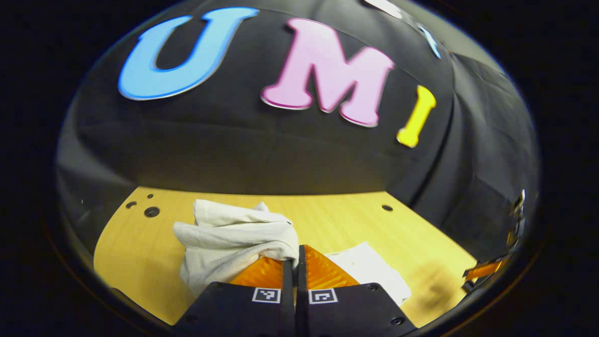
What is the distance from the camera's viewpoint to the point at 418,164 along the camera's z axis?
1.993 feet

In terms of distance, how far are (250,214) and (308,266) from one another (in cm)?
7.5

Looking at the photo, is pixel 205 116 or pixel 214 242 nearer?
pixel 214 242

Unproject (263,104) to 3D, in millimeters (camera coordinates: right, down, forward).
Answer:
(-78, -161, 326)

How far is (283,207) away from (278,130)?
0.844ft

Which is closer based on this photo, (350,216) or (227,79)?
(227,79)

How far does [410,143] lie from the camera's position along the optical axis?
511 millimetres

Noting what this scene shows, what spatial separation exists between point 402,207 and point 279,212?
52.4cm

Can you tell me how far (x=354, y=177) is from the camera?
555mm

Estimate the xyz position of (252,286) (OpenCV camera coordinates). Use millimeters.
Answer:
(-26, 75, 65)

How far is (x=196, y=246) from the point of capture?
0.111 meters

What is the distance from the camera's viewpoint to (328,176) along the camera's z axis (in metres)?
0.524

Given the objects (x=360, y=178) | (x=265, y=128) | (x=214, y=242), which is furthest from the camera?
(x=360, y=178)

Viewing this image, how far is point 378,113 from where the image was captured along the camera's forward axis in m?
0.399

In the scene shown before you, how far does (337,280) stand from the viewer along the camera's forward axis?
0.238 feet

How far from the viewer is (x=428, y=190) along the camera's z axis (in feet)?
2.071

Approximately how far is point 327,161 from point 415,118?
0.376m

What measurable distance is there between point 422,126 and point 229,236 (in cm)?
68.9

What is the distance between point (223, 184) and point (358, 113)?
45.6 cm

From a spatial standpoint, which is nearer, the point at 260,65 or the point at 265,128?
the point at 260,65

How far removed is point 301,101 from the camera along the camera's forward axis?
13.26 inches

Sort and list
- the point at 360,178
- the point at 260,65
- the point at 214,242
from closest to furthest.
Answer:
the point at 214,242, the point at 260,65, the point at 360,178

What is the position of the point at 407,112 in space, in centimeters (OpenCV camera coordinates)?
(35.5, -21.4, 41.6)
